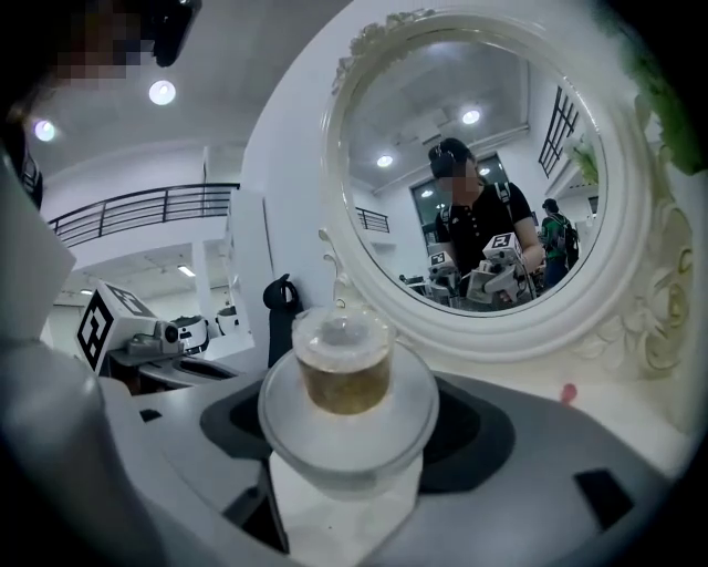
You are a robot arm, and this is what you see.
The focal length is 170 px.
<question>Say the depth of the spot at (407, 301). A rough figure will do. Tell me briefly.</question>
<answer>It's roughly 26 cm from the lens.</answer>
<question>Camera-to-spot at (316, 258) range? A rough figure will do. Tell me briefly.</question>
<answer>About 63 cm.</answer>
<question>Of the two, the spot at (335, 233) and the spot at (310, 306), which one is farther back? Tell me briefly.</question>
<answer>The spot at (310, 306) is further.</answer>
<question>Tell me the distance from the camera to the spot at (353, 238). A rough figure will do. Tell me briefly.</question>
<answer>Somewhere near 34 cm.</answer>
